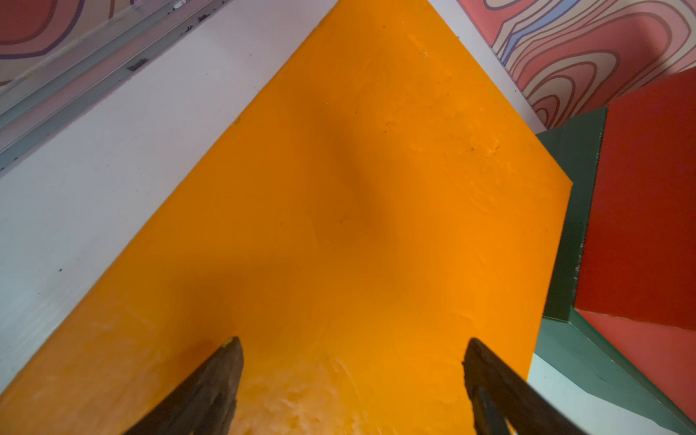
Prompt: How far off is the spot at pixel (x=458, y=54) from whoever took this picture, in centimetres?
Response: Estimated at 19.0 cm.

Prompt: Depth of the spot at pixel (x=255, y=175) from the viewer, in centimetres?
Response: Estimated at 12.3 cm.

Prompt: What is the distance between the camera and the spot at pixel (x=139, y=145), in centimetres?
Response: Maybe 19.5 cm.

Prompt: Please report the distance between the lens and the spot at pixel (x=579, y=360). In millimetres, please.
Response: Looks like 277 mm.

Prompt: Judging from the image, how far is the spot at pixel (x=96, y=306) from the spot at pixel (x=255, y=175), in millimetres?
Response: ~78 mm

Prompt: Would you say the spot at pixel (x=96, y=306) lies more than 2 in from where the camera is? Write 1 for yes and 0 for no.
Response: 1

